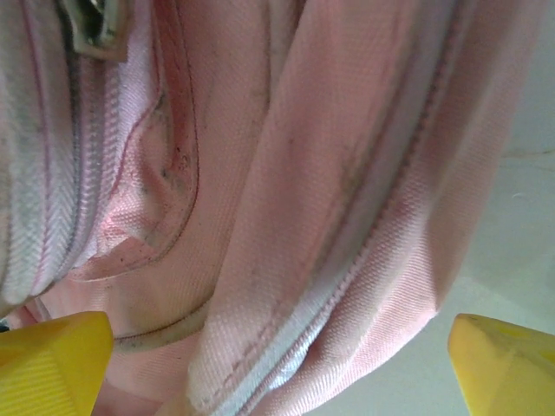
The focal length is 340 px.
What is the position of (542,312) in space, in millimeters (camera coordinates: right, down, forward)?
(79, 31, 100)

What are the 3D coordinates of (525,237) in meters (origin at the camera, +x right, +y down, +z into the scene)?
(0.072, 0.009, 0.097)

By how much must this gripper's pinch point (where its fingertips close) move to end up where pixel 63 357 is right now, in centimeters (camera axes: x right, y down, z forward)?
(-4.9, 0.0, -1.8)

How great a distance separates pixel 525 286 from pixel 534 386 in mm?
45

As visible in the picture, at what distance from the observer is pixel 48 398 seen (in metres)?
0.071

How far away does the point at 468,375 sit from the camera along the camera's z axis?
0.086 m

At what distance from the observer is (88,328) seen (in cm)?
8.4

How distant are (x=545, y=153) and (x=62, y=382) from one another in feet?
0.434

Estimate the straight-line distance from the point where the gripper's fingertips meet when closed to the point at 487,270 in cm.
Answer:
6.8

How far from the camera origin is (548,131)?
3.48 inches

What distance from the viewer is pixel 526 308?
0.334 ft

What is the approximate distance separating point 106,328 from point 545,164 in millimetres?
127

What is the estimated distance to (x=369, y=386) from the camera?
0.145 metres

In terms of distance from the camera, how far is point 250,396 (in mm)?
80

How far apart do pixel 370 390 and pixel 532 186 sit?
104 millimetres

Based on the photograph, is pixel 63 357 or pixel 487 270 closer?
pixel 63 357

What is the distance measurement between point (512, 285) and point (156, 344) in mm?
116

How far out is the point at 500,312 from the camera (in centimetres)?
10.6

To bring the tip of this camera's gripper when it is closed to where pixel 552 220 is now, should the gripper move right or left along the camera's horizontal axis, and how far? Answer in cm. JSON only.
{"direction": "right", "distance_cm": 7.5}

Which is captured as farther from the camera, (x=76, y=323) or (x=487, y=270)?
(x=487, y=270)

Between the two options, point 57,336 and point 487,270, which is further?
point 487,270

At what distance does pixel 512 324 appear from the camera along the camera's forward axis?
0.083 m

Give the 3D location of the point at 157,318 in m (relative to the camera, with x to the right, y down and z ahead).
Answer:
(-0.039, 0.038, 0.114)
